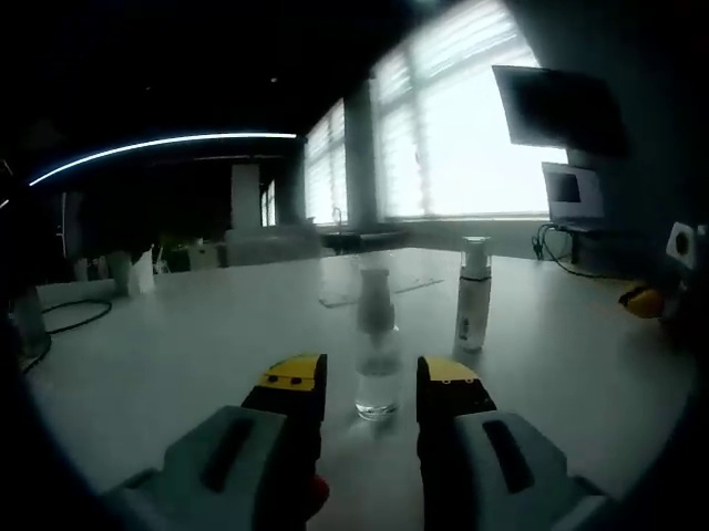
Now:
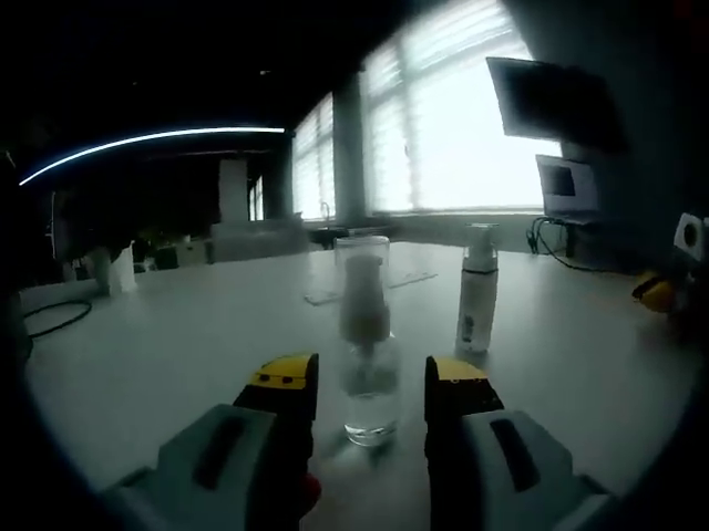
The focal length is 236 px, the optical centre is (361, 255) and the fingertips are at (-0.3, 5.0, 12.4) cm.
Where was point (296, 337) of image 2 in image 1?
[311, 336]
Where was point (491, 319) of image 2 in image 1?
[485, 320]
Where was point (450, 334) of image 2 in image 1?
[449, 334]
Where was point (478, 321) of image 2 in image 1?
[473, 321]
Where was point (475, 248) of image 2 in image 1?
[471, 258]
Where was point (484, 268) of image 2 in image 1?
[479, 276]
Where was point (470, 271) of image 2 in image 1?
[467, 278]
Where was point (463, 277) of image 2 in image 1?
[461, 283]
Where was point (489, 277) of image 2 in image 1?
[483, 283]
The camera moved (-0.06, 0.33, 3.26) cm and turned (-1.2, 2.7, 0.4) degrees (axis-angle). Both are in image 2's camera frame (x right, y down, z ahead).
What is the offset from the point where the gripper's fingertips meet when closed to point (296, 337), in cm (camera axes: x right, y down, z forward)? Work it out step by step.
In image 1: (311, 336)
Lens distortion: small
Corrected for the turn = (311, 336) rotated by (1.2, -2.7, -0.4) degrees = (300, 332)
Parallax in y = 332 − 337 = -5 px, too small to triangulate
Depth ≈ 25.3 cm
Right of the camera ≈ -7.6 cm
Down from the camera ≈ 9.5 cm
From the fingertips = (right, down, depth) − fingertips = (-7.6, 9.5, 25.3) − (-0.3, 5.0, 12.4) = (-7.3, 4.5, 12.9) cm
Between the fingers? no
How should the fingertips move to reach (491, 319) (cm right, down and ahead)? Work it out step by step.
In image 1: (485, 320)
Lens distortion: significant, but it mostly cancels in the depth
Corrected for the turn = (485, 320) rotated by (1.2, -2.7, -0.4) degrees = (471, 312)
Parallax in x = 471 − 491 = -20 px
Pixels from centre = 471 − 361 = 110 px
Depth = (focal length × move right − pixels from centre × move ahead) / parallax = (236 × (-0.06) − 110 × 3.26) / (-20) = (-14.16 − 358.6) / (-20) = -372.76 / (-20) = 18.6 cm
Right of the camera ≈ 11.8 cm
Down from the camera ≈ 5.8 cm
From the fingertips = (right, down, depth) − fingertips = (11.8, 5.8, 18.6) − (-0.3, 5.0, 12.4) = (12.1, 0.8, 6.2) cm
Between the fingers? no
